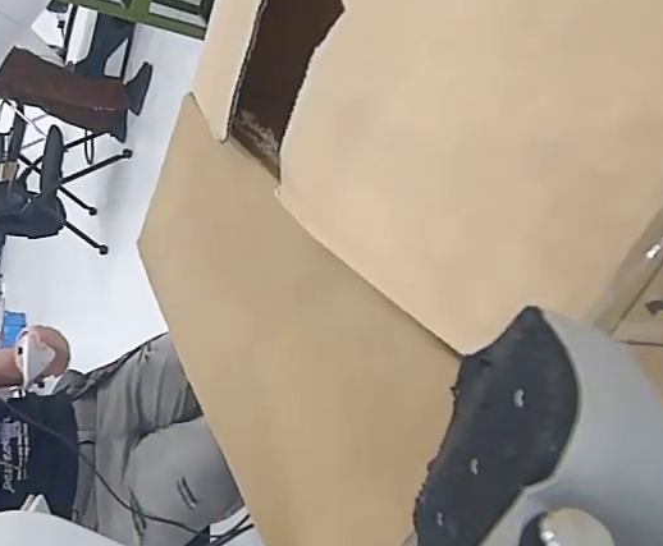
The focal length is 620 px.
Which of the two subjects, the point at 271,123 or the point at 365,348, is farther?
the point at 271,123

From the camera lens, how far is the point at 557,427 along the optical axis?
81mm

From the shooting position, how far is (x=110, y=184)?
10.631 feet

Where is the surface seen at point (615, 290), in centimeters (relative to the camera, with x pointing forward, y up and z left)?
(14.9, -0.4, -6.0)

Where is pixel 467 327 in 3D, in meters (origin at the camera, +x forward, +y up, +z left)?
(0.181, -0.016, -0.036)

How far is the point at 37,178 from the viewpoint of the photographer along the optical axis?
3427 millimetres

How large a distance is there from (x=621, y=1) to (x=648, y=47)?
0.046 ft

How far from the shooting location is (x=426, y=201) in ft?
0.641

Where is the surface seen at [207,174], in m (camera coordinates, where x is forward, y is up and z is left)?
(0.345, 0.056, 0.071)

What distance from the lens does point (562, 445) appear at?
78 millimetres

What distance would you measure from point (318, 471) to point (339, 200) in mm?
101

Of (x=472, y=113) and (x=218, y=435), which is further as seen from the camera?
(x=218, y=435)

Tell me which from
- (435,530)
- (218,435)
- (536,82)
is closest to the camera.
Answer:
(435,530)

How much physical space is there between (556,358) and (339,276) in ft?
0.498

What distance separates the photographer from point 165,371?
103.7 centimetres

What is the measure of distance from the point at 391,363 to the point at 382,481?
0.038 metres

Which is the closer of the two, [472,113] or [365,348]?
[472,113]

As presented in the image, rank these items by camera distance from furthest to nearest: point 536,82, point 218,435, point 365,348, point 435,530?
point 218,435 > point 365,348 > point 536,82 > point 435,530

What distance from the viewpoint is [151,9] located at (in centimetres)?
189.9

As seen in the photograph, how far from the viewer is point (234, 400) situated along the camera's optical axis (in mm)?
289

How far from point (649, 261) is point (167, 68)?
9.499 feet

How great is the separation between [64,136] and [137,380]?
2.921 metres

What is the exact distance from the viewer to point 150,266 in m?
0.401
